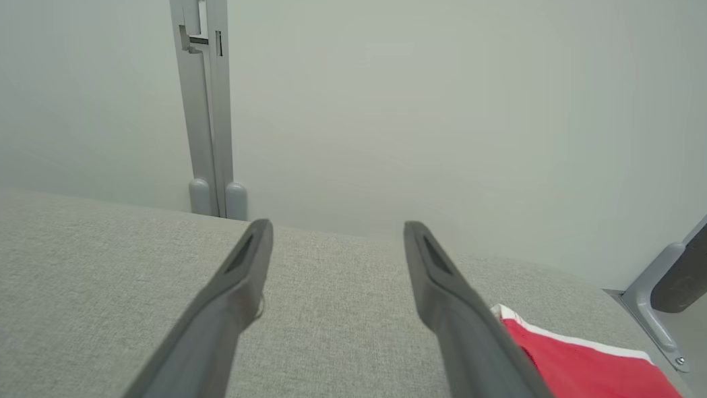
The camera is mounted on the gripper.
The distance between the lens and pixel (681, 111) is 565 millimetres.
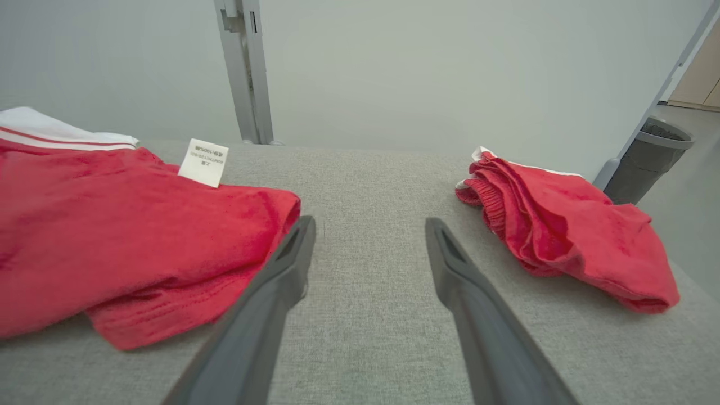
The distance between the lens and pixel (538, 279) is 216 millimetres.
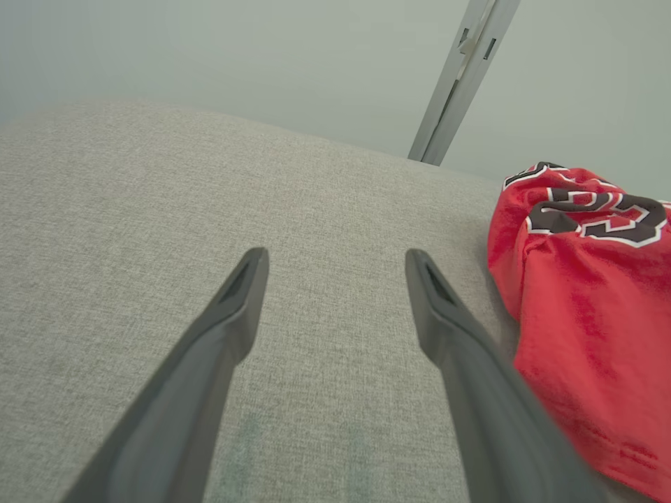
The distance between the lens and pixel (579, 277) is 206 millimetres.
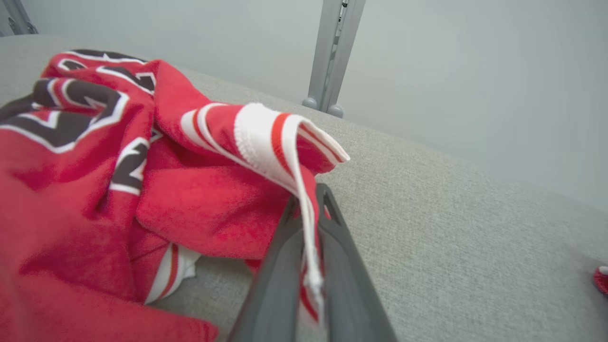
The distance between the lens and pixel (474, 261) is 169 millimetres.
